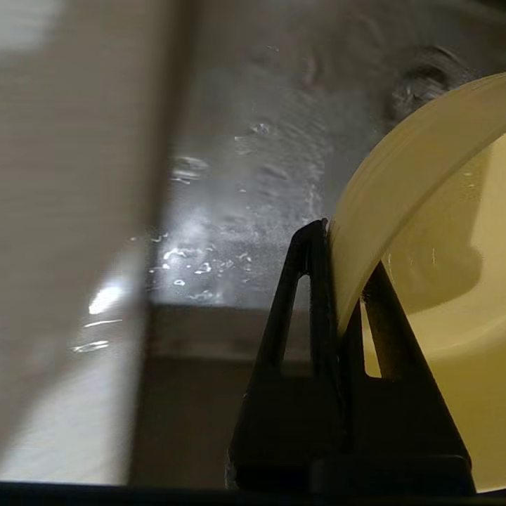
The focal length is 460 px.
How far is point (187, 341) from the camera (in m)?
0.440
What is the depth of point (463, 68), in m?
0.450
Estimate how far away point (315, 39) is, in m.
0.410
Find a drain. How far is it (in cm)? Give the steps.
Pixel: (434, 74)
Opposite edges: (389, 97), (455, 57)
Span in pixels = sqrt((455 - 389)**2 + (97 - 57)**2) = 77 px
Physical span ~ 7.8 cm
Depth = focal length * physical span / span in pixels = 460 * 7.8 / 77 = 46.6 cm
